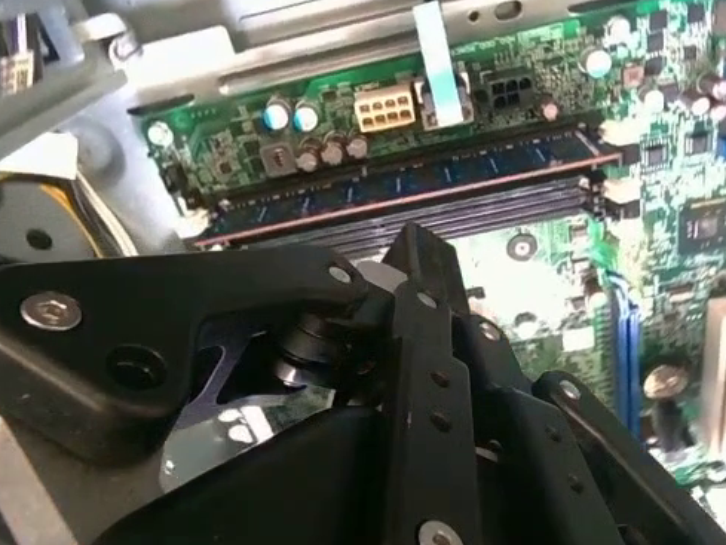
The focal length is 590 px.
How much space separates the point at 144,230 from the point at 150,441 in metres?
0.183

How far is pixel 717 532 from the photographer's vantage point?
87 mm

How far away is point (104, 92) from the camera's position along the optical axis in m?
0.182

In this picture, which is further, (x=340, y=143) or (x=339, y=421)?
(x=340, y=143)

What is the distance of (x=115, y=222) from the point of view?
0.234 m

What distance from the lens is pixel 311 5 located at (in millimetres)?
196

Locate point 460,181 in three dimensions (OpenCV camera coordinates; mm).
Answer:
(30, -28, 180)

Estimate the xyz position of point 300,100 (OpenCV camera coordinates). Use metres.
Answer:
(-0.021, -0.058, 0.198)

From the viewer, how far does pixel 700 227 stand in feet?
0.716

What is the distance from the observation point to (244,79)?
205 millimetres

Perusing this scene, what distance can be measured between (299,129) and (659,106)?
12.3 cm

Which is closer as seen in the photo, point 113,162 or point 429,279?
point 429,279

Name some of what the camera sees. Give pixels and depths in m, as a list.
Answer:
- ram (403, 181): 0.189 m
- board (670, 155): 0.204 m

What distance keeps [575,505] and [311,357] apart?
0.054 meters

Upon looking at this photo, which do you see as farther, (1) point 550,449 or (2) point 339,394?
(2) point 339,394

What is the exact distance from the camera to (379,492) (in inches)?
2.70

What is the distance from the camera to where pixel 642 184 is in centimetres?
21.1

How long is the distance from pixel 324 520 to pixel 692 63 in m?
0.192
